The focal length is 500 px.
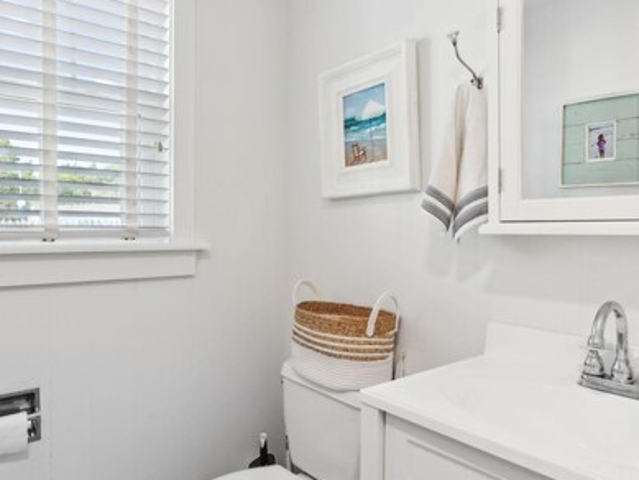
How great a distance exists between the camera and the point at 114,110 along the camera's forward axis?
5.16 ft

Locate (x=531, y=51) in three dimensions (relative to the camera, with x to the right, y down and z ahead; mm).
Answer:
(500, -450, 1234)

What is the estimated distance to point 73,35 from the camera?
1477 millimetres

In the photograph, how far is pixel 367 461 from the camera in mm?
1095

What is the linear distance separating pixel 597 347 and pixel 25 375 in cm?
148

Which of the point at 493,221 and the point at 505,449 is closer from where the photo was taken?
the point at 505,449

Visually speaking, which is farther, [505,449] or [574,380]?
[574,380]

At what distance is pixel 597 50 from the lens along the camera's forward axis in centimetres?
116

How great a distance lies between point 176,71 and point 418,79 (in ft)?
2.67

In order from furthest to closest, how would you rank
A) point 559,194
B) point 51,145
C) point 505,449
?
point 51,145 → point 559,194 → point 505,449

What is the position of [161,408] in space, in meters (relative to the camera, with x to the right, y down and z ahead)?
(-0.55, 0.58, 1.69)

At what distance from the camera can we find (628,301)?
1.17 m

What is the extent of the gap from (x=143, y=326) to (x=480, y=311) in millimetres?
1055

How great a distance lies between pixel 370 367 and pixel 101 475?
3.06ft

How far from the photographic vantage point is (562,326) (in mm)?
1263

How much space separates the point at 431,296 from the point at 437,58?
0.70 m

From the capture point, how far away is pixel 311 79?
74.8 inches

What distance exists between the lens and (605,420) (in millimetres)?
1077

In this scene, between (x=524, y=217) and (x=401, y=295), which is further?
(x=401, y=295)

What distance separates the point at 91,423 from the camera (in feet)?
5.02

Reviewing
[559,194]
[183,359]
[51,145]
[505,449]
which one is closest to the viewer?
[505,449]

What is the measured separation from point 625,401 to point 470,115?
2.40 ft

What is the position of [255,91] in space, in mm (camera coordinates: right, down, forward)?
(-254, -579, 1916)
